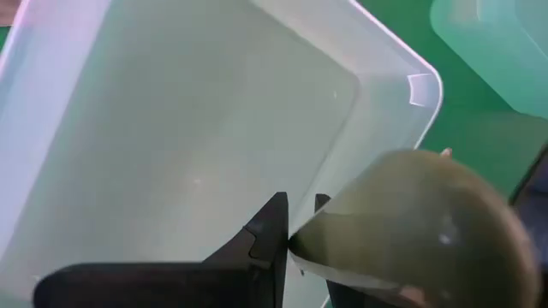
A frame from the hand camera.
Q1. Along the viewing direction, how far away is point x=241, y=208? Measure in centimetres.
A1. Approx. 20.7cm.

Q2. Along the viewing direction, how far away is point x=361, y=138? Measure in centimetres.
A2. Approx. 21.1cm.

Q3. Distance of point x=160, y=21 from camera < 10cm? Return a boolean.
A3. False

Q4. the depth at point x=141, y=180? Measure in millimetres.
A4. Approx. 179mm.

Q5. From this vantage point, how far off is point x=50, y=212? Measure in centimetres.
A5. Approx. 16.7cm.

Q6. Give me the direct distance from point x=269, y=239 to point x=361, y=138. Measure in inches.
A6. Approx. 6.4in.

